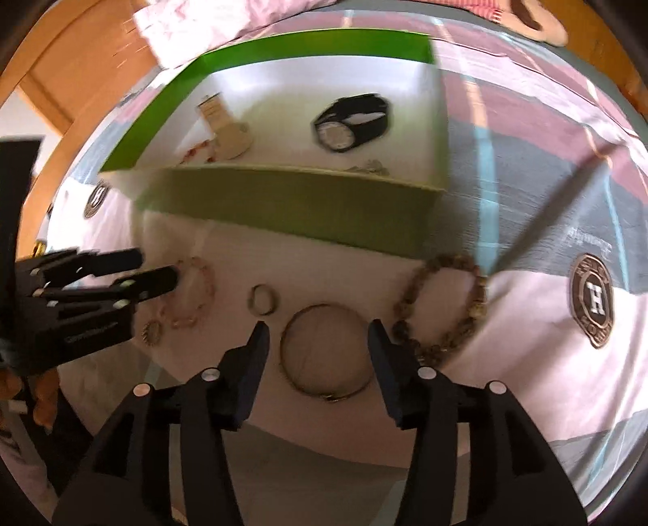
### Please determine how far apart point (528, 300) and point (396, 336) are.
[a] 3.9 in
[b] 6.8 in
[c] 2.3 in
a

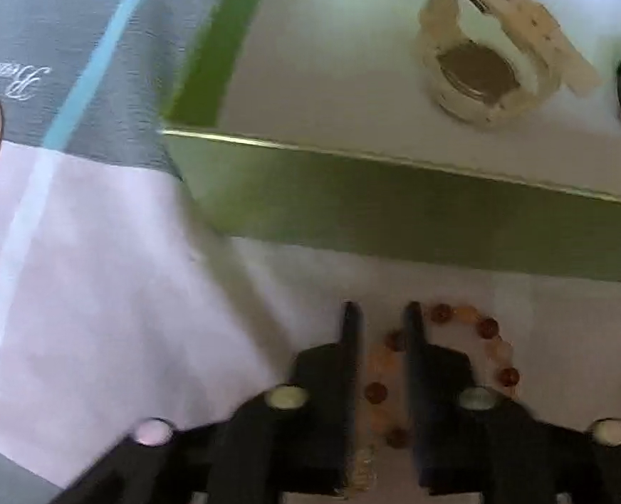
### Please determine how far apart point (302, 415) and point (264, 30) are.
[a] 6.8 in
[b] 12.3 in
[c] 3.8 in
a

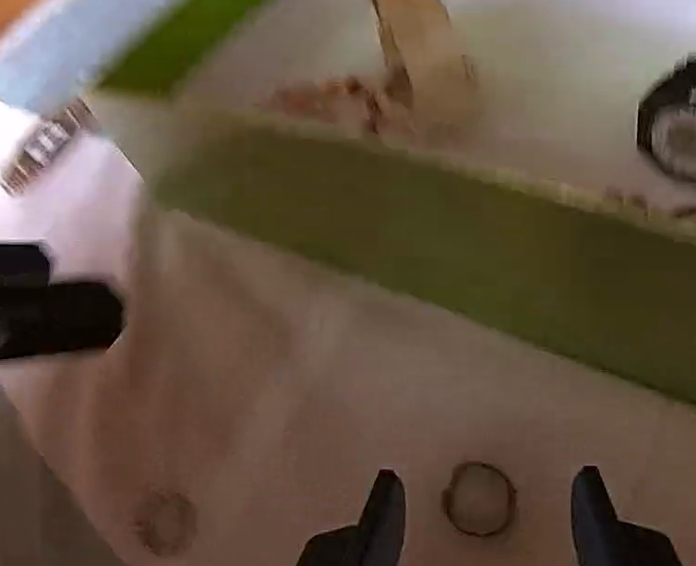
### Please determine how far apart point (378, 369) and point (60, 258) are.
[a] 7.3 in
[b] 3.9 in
a

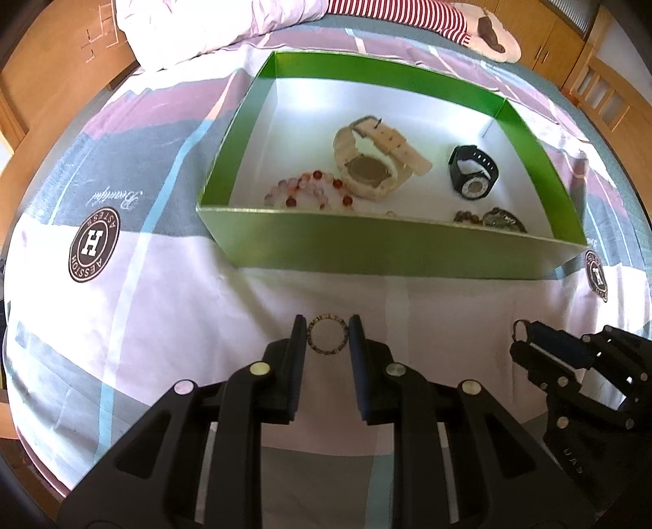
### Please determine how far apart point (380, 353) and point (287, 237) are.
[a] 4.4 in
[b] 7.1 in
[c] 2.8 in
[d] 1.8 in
c

